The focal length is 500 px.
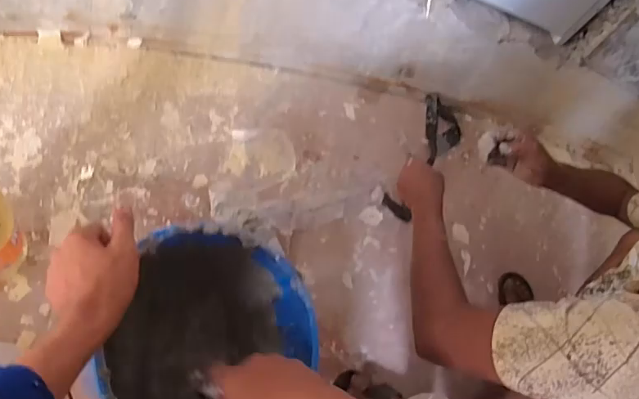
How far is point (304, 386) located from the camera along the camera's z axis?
1.340 feet

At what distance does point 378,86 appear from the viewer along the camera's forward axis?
1.106 metres

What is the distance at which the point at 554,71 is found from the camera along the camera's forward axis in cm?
107.4

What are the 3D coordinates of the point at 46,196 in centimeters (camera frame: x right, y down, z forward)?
(-45.1, -1.3, 75.1)

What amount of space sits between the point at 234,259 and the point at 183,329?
117 millimetres

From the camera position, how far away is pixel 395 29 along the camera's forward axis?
3.159ft

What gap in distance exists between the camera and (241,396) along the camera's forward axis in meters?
0.436

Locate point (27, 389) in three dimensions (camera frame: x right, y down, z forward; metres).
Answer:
(-0.195, 0.132, 0.285)

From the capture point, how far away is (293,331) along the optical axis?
0.587m

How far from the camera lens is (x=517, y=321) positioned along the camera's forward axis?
21.10 inches

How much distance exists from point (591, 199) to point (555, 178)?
0.258 feet

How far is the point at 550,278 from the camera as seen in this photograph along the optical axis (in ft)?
3.757

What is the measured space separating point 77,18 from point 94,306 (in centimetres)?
68.9

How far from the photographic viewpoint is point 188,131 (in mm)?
892

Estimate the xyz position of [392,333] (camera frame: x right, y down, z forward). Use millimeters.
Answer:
(143, 236, 902)
